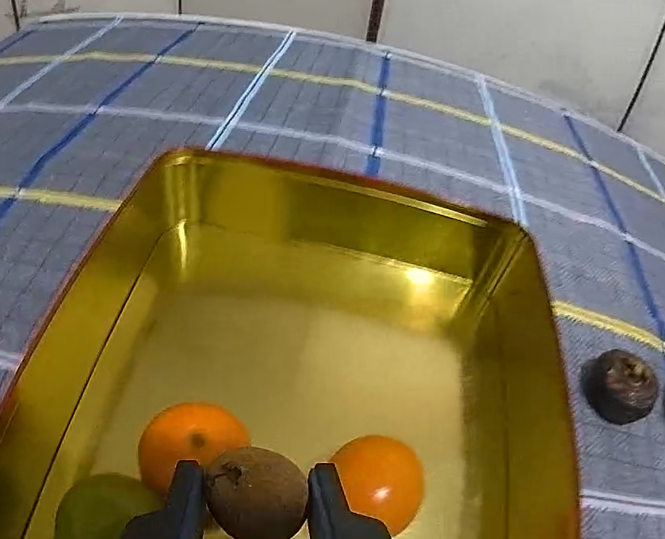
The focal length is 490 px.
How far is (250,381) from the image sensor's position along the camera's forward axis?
0.620 feet

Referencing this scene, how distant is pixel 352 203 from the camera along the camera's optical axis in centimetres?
22.6

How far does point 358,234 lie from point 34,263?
0.164 metres

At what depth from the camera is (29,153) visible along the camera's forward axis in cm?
27.8

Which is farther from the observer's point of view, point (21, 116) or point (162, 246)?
point (21, 116)

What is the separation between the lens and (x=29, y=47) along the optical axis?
42.0cm

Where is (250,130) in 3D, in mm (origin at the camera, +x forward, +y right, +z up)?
(326, -54, 98)

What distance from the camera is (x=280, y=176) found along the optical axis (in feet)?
0.718

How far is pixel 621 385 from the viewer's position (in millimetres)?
203

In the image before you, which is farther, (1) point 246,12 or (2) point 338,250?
(1) point 246,12

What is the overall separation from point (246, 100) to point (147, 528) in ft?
1.102

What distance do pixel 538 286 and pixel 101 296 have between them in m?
0.178

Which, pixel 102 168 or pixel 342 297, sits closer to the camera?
pixel 342 297

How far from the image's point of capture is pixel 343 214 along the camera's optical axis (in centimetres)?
23.1

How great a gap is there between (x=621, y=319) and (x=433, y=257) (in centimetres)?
13.7

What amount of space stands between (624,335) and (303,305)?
19.6cm

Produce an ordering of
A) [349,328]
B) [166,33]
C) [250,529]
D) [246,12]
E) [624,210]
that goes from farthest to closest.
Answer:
1. [246,12]
2. [166,33]
3. [624,210]
4. [349,328]
5. [250,529]

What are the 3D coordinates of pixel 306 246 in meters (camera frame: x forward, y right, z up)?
(0.247, -0.013, 0.012)

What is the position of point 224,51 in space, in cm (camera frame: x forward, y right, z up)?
(42.9, -9.4, 21.4)

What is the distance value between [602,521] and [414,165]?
24.7cm

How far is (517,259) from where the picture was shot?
22.1 centimetres

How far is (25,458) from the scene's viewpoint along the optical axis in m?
0.124

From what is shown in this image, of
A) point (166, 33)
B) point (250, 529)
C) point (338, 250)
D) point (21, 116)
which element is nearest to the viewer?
point (250, 529)
